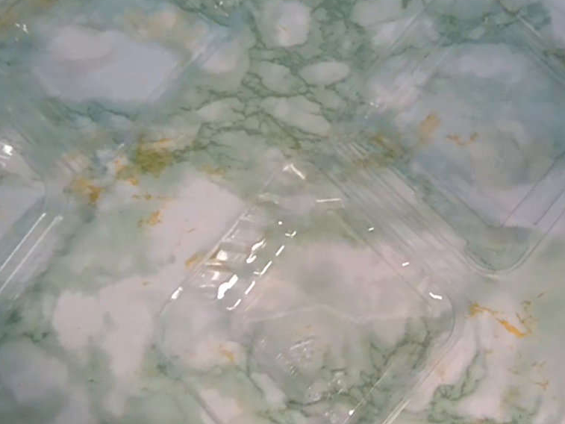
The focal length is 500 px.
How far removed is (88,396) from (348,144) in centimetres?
16.4

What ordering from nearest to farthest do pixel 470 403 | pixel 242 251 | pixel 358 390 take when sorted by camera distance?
pixel 470 403 → pixel 358 390 → pixel 242 251

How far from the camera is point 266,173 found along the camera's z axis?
0.815ft

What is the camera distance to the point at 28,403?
284 mm

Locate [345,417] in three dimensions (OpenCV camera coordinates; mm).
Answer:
(28, 83, 217)

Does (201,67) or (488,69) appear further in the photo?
(201,67)

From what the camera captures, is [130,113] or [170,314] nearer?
[170,314]

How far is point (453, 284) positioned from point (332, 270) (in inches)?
2.16

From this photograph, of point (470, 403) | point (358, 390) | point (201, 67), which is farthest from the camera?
point (201, 67)

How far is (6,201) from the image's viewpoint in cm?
30.6

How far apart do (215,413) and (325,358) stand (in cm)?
5.6

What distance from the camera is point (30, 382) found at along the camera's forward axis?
28.6cm

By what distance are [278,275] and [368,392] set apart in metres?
0.064

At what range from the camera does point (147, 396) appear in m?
0.258

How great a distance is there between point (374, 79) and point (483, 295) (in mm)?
105

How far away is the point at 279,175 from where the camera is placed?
0.806 ft

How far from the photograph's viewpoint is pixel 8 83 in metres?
0.317

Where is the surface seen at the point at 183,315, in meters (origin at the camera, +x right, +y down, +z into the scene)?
(-0.041, 0.045, 0.256)

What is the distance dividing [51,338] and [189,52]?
144 mm

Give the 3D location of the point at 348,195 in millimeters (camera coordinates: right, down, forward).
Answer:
(31, -7, 230)

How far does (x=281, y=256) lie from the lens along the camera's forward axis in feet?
0.786

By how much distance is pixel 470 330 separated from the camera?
0.198 m
